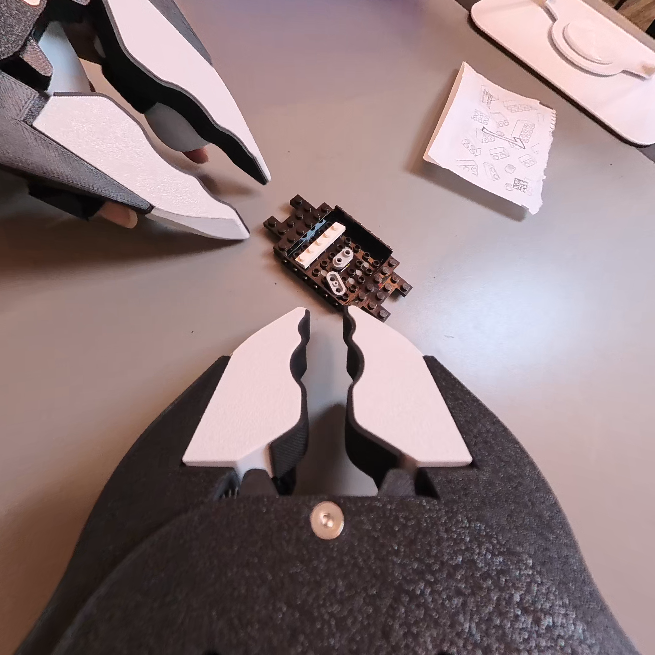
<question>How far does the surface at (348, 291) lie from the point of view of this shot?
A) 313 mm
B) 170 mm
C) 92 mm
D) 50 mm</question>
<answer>B)</answer>
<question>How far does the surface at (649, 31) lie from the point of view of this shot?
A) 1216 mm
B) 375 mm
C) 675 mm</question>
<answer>A)</answer>
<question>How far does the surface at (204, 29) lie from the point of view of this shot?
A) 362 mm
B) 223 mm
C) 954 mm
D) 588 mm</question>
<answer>B)</answer>
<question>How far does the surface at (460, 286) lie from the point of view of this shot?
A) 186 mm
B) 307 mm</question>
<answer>A)</answer>
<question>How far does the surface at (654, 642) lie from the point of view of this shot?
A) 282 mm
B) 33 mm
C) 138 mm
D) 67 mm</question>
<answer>C)</answer>
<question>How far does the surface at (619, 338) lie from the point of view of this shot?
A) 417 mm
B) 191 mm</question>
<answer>B)</answer>
